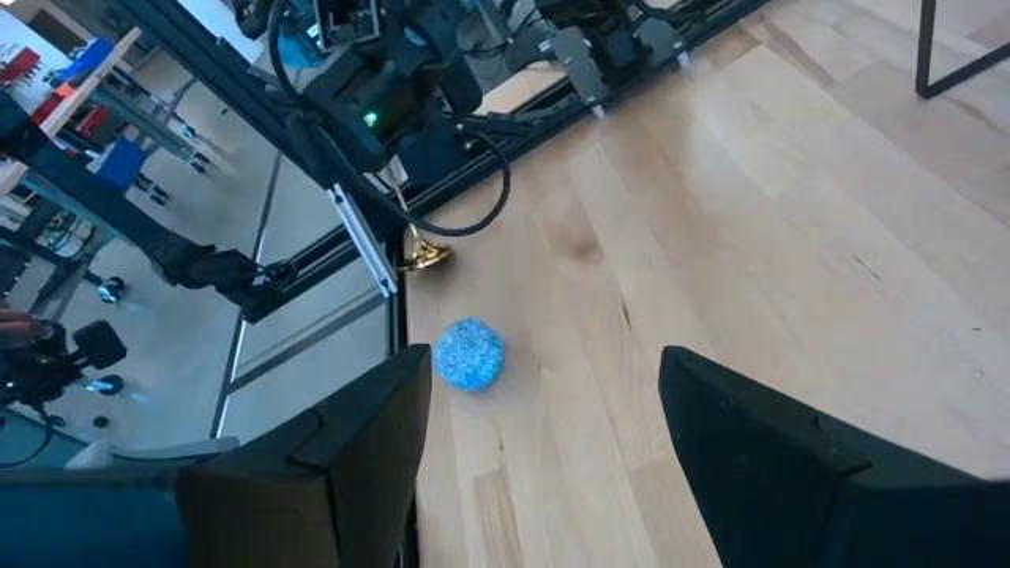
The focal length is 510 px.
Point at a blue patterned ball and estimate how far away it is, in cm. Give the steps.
Location: (467, 346)
Edges: (445, 381), (494, 331)
Apparent size = sqrt((494 - 445)^2 + (381 - 331)^2) = 70 px
True size ≈ 6.2 cm
Depth = focal length * true size / apparent size = 510 * 6.2 / 70 = 45.2 cm
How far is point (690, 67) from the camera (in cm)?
56.5
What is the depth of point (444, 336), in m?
0.480
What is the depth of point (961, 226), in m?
0.333
